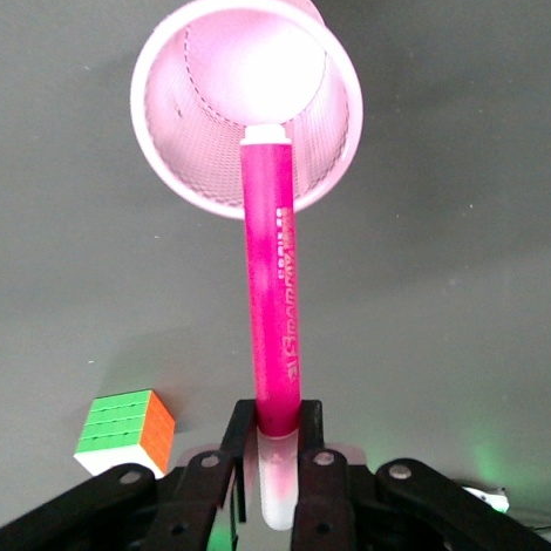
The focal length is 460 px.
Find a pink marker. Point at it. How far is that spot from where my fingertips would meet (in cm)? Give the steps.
Where the fingertips would meet: pixel (279, 446), depth: about 16.4 cm
Pink marker: pixel (264, 147), depth: about 12.6 cm
Forward = object depth - fingertip depth = 12.6 - 16.4 = -3.8 cm
Right of the fingertips: about -0.2 cm
Down from the fingertips: about -9.8 cm
Straight-line distance = sqrt(forward^2 + right^2 + down^2) = sqrt((-3.8)^2 + (-0.2)^2 + (-9.8)^2) = 10.5 cm
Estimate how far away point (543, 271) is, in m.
0.365
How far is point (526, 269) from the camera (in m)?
0.362
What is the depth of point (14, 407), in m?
0.440
